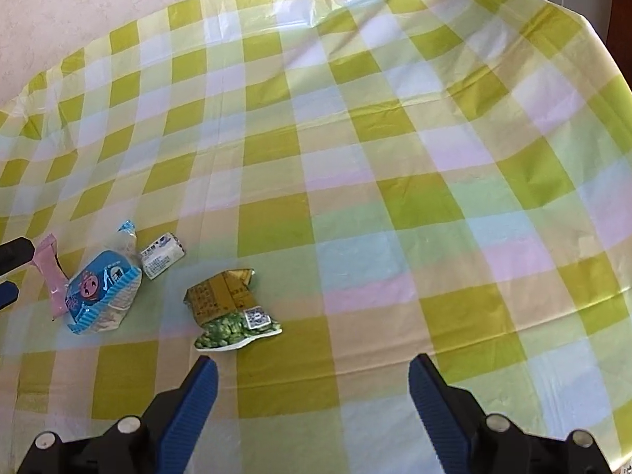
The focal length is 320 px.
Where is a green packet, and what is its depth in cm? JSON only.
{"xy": [227, 313], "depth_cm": 17.2}
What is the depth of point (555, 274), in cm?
17.9
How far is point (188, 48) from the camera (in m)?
0.370
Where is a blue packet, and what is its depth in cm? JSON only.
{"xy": [100, 294], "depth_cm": 17.4}
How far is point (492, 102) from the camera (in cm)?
23.9
